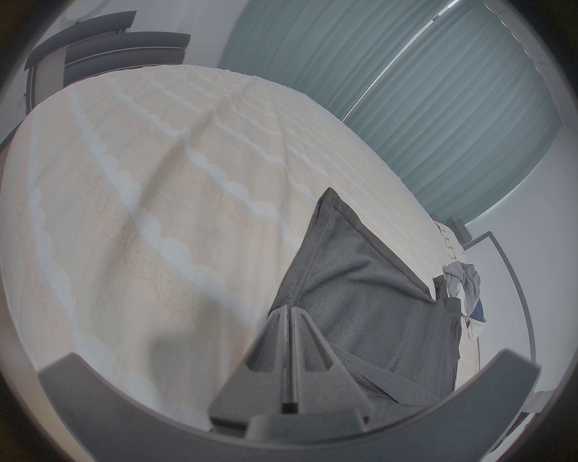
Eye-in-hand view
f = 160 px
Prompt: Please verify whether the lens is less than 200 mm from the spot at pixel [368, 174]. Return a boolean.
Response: false

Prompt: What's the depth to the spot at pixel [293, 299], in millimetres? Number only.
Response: 105

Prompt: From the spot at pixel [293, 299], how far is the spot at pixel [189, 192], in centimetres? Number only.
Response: 11.4

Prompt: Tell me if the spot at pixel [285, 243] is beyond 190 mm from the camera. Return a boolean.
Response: false

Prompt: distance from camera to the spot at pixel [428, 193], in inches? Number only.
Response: 47.2

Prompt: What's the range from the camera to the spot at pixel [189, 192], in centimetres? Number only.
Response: 11.0

